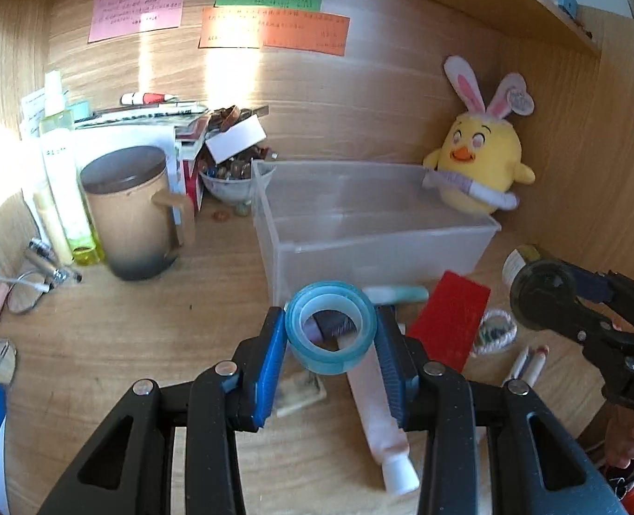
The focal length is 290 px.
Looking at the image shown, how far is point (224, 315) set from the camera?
0.796ft

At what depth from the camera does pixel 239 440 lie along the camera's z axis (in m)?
0.161

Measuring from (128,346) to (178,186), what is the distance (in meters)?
0.187

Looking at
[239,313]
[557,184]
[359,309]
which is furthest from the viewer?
[557,184]

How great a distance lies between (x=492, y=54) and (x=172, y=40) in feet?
1.788

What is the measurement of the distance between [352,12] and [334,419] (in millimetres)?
482

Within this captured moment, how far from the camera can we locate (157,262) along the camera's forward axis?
0.820 ft

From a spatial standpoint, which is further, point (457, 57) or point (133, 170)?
point (457, 57)

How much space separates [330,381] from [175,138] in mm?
283

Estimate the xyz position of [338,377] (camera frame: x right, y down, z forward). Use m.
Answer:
(0.016, 0.094, 0.210)

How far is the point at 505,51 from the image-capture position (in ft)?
1.138

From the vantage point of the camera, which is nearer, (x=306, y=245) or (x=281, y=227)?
(x=306, y=245)

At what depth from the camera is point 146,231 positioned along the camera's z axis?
22.2 cm

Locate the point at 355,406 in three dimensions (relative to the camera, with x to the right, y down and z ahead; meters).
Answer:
(0.027, 0.111, 0.191)

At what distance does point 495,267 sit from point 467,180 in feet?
0.435

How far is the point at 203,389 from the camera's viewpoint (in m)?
0.073

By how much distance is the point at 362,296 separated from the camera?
12.2cm

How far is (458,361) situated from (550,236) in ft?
1.117

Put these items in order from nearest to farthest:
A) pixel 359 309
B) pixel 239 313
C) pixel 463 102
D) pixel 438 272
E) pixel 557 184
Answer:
pixel 359 309
pixel 239 313
pixel 438 272
pixel 557 184
pixel 463 102

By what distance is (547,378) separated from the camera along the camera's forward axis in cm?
20.3

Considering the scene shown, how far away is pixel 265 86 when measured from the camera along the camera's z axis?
0.350 metres

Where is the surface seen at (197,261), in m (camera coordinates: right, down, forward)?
(-0.129, 0.005, 0.289)

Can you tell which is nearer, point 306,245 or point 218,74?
point 306,245
